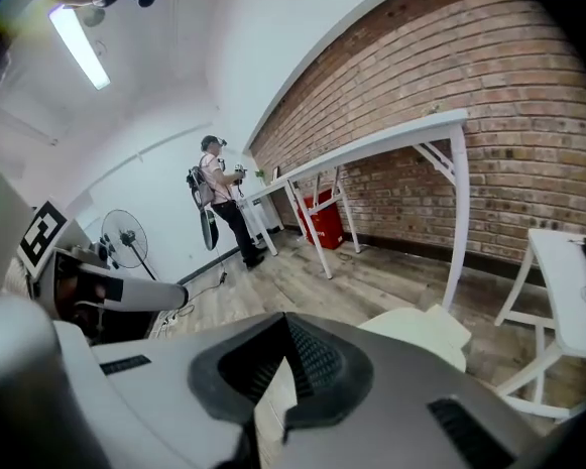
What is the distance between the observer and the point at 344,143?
950mm

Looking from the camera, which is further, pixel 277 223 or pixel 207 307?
pixel 277 223

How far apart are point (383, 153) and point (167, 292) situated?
3.526ft

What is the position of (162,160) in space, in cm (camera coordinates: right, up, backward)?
(-192.8, 112.1, -172.3)

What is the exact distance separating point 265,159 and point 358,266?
70.33 inches

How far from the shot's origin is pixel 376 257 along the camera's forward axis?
1041 millimetres

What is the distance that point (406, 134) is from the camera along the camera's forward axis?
28.5cm

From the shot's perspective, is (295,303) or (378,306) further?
(295,303)

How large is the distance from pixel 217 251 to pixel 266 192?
134.4 cm

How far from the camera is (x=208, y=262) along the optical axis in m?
2.217

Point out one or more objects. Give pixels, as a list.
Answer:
- bin lid (419, 333)

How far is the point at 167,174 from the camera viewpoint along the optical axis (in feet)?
5.888

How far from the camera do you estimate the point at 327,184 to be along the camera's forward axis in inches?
51.40

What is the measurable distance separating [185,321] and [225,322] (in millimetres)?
563

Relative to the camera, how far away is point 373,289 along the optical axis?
31.51 inches

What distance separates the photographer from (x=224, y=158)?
211.6cm

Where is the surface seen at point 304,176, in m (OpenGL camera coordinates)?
(0.053, 0.276, -0.692)

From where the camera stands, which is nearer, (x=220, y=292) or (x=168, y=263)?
(x=220, y=292)
